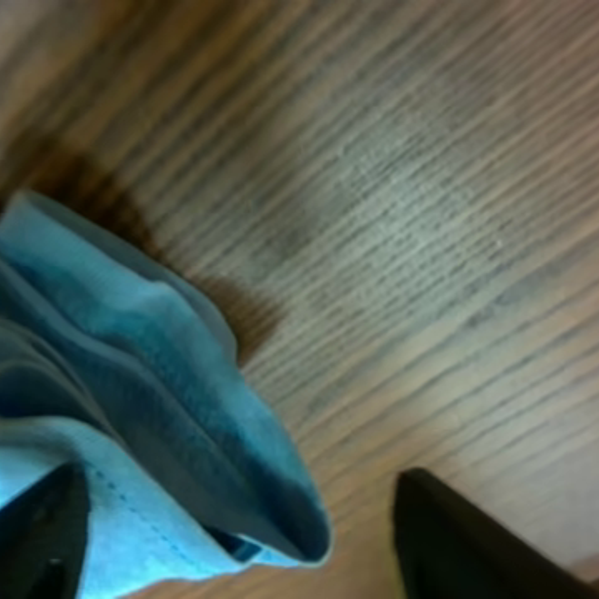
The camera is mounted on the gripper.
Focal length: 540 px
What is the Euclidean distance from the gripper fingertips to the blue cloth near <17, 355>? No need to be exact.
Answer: Around 49 millimetres
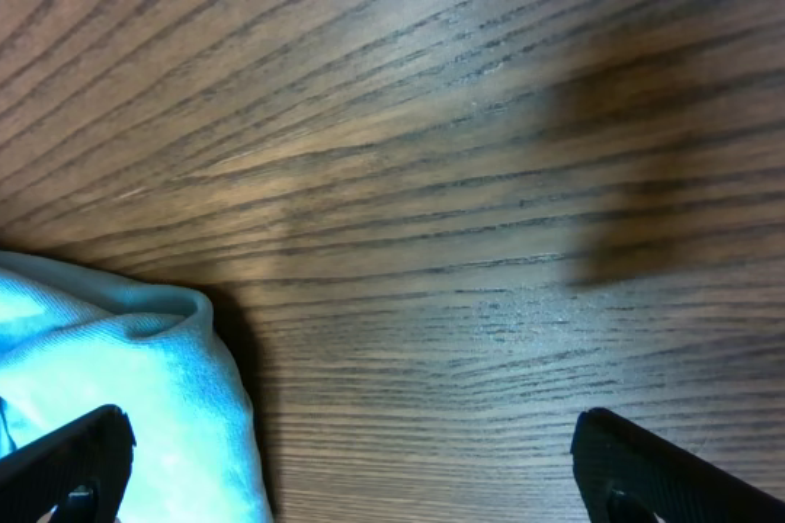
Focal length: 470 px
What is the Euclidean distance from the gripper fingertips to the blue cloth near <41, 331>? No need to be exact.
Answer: Around 119 millimetres
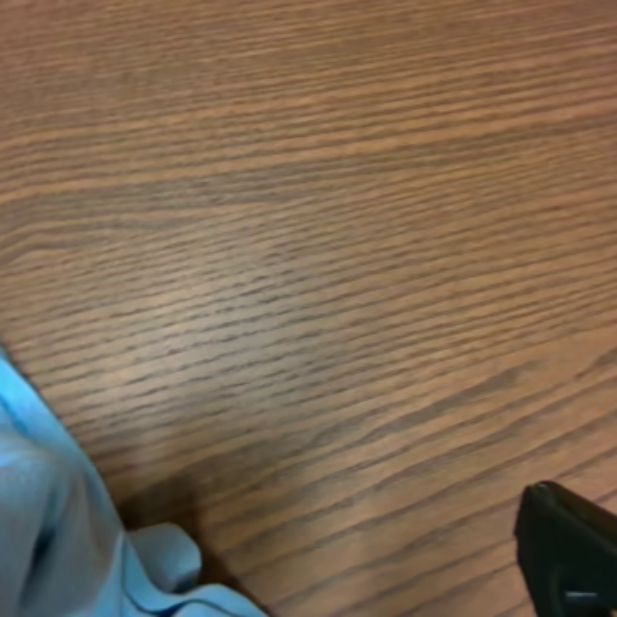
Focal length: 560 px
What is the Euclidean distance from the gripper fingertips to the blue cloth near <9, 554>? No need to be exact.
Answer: Around 43 millimetres
